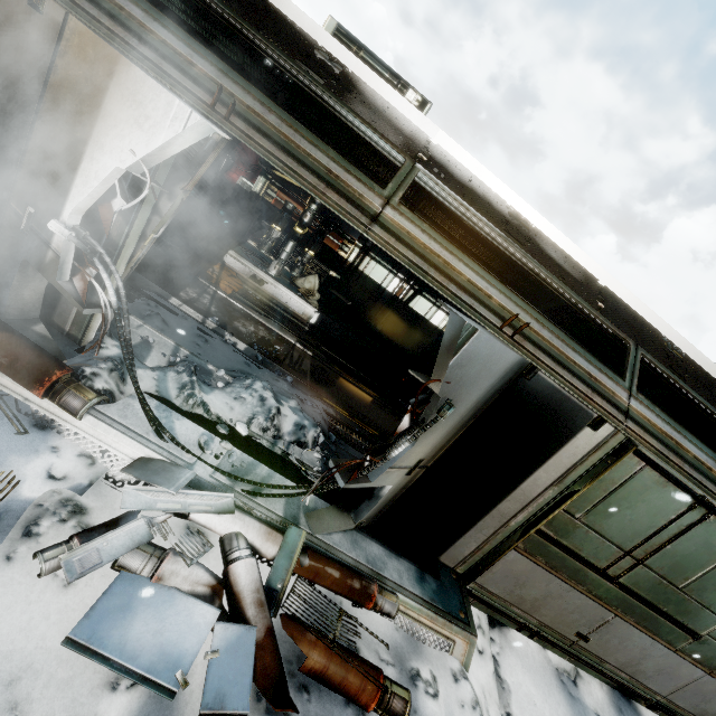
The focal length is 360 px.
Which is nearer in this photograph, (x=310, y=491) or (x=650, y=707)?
(x=310, y=491)

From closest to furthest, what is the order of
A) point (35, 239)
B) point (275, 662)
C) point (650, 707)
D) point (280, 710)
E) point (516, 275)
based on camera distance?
point (280, 710), point (275, 662), point (35, 239), point (650, 707), point (516, 275)

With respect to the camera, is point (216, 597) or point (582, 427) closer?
point (216, 597)

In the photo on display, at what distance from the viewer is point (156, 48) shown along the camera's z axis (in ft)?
10.4

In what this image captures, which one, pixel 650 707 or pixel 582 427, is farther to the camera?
pixel 650 707

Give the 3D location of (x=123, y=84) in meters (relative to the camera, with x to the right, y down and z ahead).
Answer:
(-1.68, -1.96, 2.56)

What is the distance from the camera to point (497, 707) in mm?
3945

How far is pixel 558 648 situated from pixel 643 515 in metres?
2.41

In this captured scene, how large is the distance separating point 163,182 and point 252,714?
14.6ft

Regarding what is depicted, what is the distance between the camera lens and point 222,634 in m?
2.60

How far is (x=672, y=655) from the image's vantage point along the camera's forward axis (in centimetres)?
484

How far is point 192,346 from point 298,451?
2.56m

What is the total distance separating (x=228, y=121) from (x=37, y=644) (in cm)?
417

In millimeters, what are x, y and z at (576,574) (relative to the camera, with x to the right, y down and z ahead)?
(2713, 2686, 4441)

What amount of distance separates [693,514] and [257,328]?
758 centimetres

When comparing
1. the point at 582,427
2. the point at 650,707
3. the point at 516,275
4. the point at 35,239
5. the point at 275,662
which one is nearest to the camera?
the point at 275,662

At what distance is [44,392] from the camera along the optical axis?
123 inches

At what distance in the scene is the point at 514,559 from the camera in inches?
174

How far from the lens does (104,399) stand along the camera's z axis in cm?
342

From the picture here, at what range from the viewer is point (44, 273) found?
10.2 feet

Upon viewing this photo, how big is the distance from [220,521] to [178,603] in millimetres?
729

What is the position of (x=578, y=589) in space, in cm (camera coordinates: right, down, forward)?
(279, 292, 452)

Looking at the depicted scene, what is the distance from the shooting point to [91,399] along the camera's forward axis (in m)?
3.22
